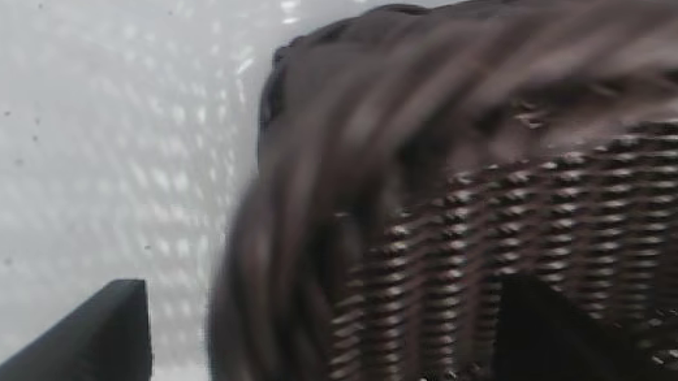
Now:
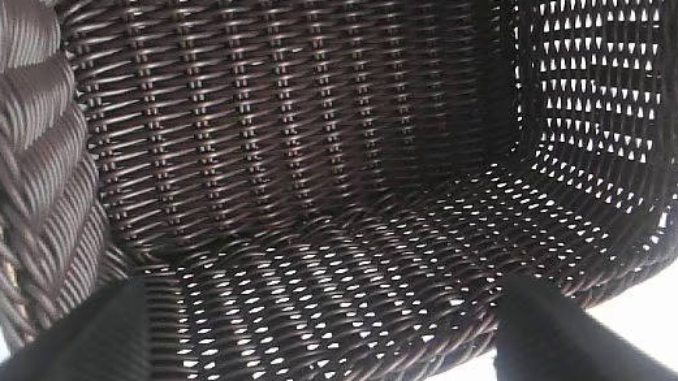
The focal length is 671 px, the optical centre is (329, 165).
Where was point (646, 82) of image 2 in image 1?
out of view
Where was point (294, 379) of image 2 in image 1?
out of view
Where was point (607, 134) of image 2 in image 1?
out of view
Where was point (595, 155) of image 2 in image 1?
out of view
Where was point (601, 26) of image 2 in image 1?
out of view
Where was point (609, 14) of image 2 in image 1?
out of view
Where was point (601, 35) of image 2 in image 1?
out of view
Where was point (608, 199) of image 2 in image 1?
out of view
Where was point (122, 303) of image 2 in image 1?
on the gripper
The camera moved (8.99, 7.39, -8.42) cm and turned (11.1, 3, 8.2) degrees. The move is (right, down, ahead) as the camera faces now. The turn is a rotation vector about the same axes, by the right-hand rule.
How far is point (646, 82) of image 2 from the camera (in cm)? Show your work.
Same point in image 1: out of view, so can't triangulate
Depth by eye ≈ 30.3 cm
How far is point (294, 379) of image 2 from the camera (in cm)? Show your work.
Same point in image 1: out of view, so can't triangulate
Depth by eye ≈ 24.1 cm
